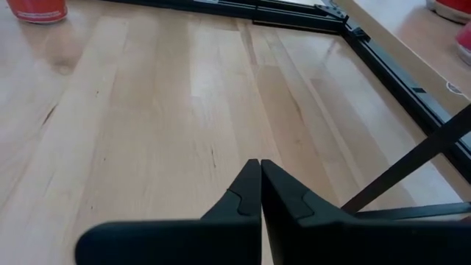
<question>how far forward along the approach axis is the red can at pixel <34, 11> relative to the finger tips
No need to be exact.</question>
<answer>Estimated 26 cm.</answer>
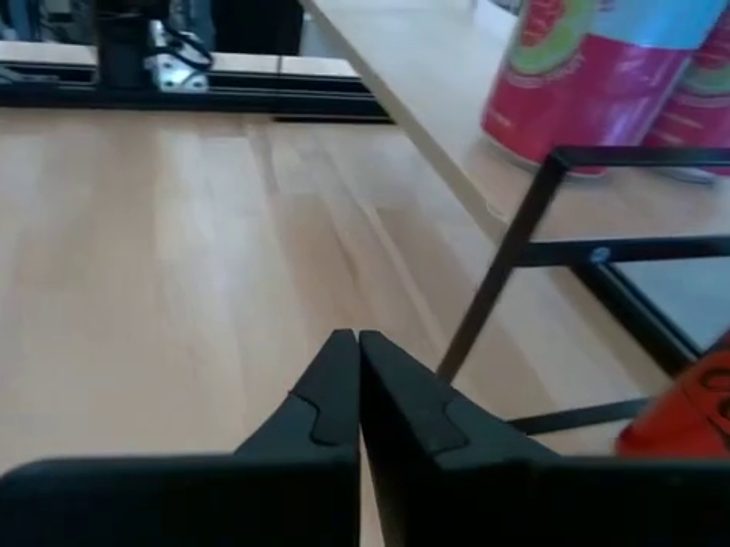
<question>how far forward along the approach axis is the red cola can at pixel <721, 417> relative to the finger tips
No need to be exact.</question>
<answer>Estimated 8 cm.</answer>
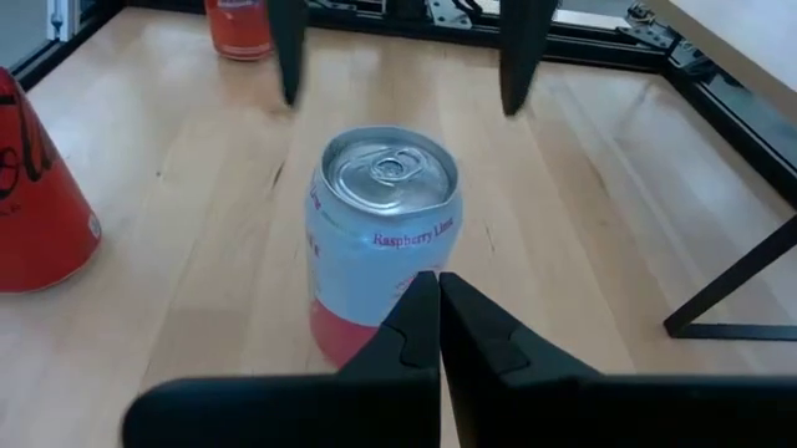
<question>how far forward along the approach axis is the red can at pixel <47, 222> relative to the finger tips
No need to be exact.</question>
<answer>Estimated 10 cm.</answer>
